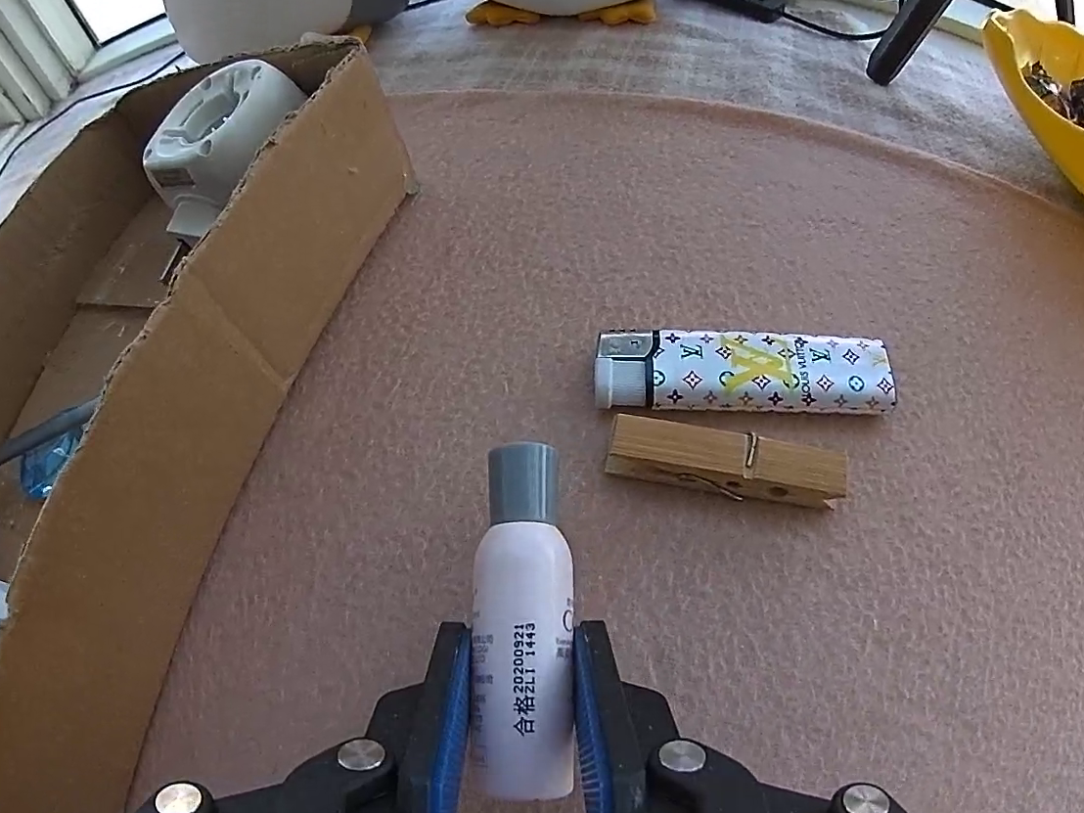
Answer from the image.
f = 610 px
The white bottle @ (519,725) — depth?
Roughly 10.5 cm from the viewpoint.

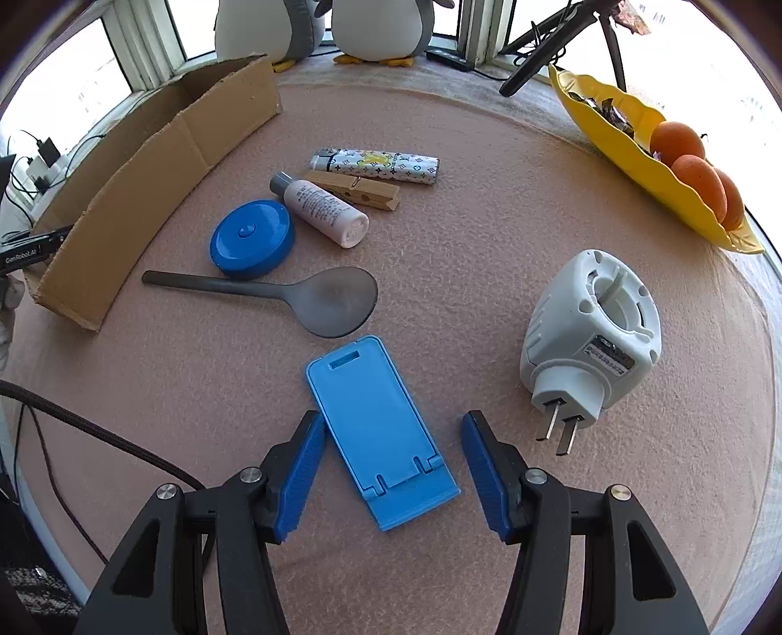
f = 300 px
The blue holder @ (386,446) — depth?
Roughly 11.4 cm from the viewpoint.

